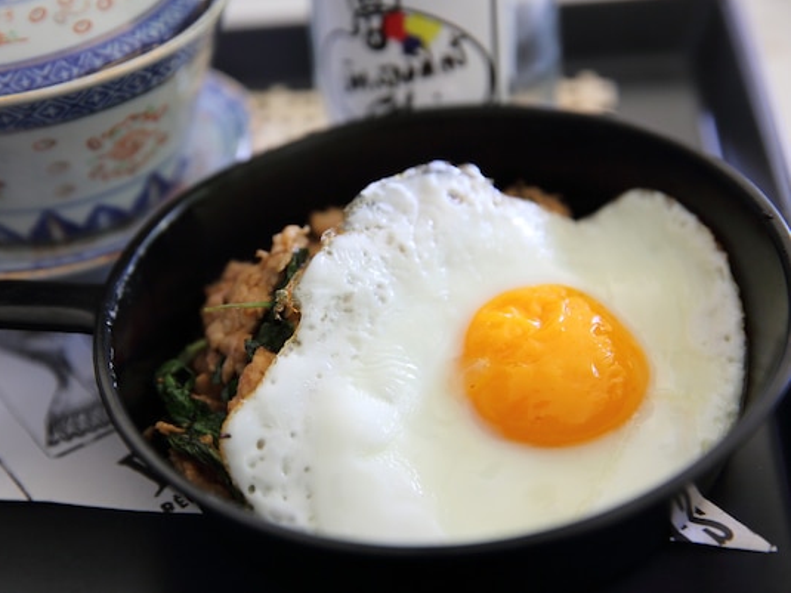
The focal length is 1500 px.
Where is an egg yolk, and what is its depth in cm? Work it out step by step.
Position in the image: (552, 367)
Endpoints: (464, 343), (645, 391)
Size in the image = √((645 − 464)² + (391 − 343)²) = 187 px
Physical size ≈ 3.9 cm
Depth = focal length × physical size / size in the image = 1500 × 3.9 / 187 = 31.3 cm
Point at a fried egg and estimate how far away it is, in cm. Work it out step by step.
Position in the image: (491, 367)
Endpoints: (225, 438), (739, 300)
Size in the image = √((739 − 225)² + (438 − 300)²) = 532 px
Physical size ≈ 11.2 cm
Depth = focal length × physical size / size in the image = 1500 × 11.2 / 532 = 31.6 cm
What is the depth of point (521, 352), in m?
0.314
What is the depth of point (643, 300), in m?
0.335
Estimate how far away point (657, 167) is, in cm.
35.5
